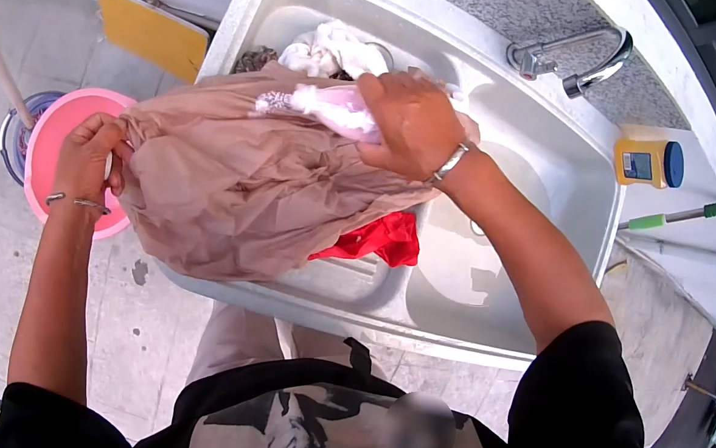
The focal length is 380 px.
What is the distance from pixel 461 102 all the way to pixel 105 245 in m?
1.188

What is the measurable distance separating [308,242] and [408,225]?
0.543 feet

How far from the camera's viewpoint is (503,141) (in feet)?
2.580

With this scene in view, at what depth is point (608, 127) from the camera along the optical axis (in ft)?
2.121

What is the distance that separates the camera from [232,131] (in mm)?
390

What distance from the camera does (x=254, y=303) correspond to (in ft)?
1.570

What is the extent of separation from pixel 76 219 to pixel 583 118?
2.663ft

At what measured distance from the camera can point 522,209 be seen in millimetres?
329

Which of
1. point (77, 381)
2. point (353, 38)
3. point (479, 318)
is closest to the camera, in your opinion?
point (77, 381)

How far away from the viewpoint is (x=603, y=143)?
0.653 metres

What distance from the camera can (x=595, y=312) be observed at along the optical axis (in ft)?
0.983

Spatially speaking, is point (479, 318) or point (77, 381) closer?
point (77, 381)

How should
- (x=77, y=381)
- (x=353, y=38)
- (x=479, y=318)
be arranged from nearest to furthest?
(x=77, y=381) → (x=353, y=38) → (x=479, y=318)

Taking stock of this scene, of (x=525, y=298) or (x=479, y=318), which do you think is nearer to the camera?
(x=525, y=298)

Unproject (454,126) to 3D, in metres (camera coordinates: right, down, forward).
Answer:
(0.094, -0.091, 0.340)

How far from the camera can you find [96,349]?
1136mm

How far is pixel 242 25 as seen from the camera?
421 mm

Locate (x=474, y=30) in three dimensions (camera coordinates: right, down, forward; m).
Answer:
(0.198, -0.304, 0.523)

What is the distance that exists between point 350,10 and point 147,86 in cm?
86.3

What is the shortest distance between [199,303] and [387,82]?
1.142 meters

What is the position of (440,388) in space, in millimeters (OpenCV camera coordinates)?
(417, 777, 1638)

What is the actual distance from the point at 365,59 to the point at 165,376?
4.415 feet
